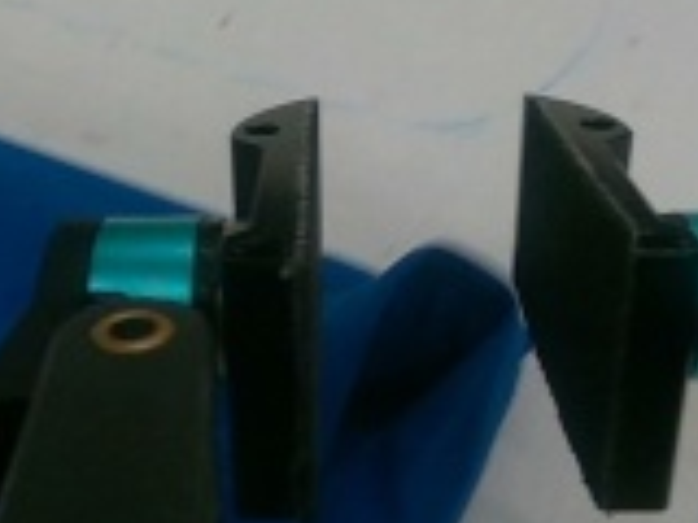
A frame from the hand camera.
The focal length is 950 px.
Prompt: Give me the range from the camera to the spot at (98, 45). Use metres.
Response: Roughly 0.206 metres.

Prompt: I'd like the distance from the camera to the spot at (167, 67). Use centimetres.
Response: Its depth is about 20.1 centimetres.

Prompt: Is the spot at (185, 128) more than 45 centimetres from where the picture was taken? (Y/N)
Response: N

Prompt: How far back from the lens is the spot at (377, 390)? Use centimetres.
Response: Somewhere near 15.1 centimetres.

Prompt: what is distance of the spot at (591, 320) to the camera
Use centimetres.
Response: 9.2 centimetres from the camera.

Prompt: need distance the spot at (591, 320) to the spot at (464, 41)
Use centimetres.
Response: Roughly 11.8 centimetres.

